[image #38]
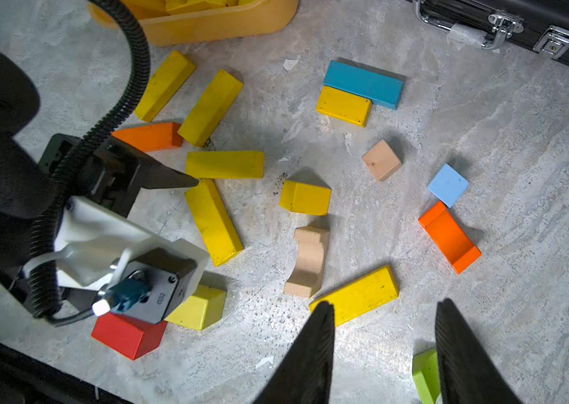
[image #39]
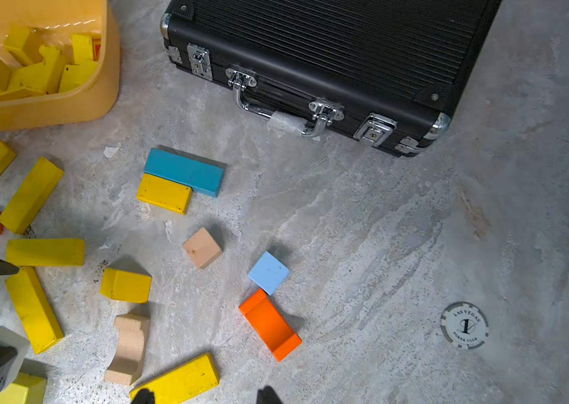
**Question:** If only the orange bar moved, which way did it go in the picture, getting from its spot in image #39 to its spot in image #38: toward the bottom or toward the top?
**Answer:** toward the top

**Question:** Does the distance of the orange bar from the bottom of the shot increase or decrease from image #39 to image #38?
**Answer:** increase

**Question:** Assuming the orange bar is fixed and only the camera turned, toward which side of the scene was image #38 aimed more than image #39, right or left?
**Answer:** left

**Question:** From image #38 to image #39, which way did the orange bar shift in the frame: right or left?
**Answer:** left

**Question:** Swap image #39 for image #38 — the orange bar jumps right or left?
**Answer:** right

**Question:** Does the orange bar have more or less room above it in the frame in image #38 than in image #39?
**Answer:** less

